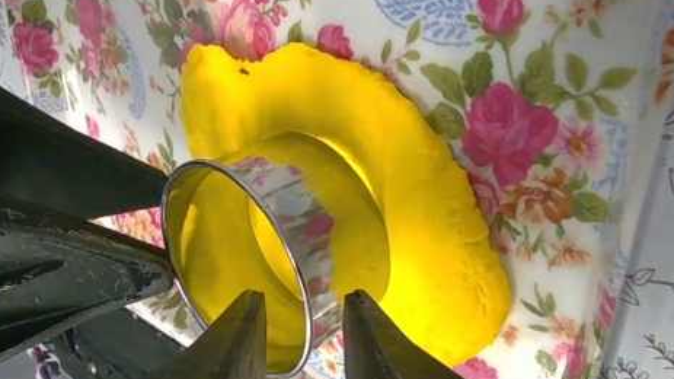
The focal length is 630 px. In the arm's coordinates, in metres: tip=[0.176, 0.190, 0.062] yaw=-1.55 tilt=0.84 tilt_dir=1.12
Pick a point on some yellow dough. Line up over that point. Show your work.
Yellow dough: at (312, 94)
Going straight down, the gripper lands at: (413, 231)
Offset right in the picture ≈ -0.042 m
Offset up in the picture ≈ 0.029 m
Picture right, in the arm's axes = (cos(yaw), sin(yaw)) = (cos(-1.55), sin(-1.55)) = (0.021, -1.000)
Picture up, in the arm's axes = (-sin(yaw), cos(yaw)) = (1.000, 0.021)
Move = offset right * picture right + offset up * picture up = -0.042 * (0.021, -1.000) + 0.029 * (1.000, 0.021) = (0.028, 0.043) m
New position = tip + move = (0.176, 0.190) + (0.028, 0.043) = (0.204, 0.233) m
Distance to move = sqrt(0.028^2 + 0.043^2) = 0.051 m
Lined up before the move (within 0.02 m)? 0.051 >= 0.02, so no
